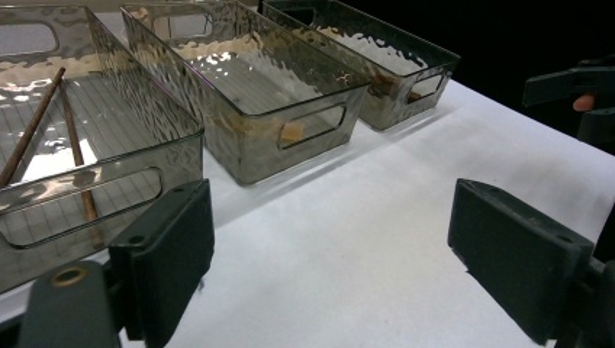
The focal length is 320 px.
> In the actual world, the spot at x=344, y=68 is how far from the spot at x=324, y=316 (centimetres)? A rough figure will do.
about 25 cm
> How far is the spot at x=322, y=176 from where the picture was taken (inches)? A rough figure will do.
about 12 in
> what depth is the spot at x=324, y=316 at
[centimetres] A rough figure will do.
about 21 cm
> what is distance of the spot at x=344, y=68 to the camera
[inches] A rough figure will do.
about 13 in
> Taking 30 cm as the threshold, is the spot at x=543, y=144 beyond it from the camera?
yep
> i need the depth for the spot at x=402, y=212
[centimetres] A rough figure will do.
about 30 cm
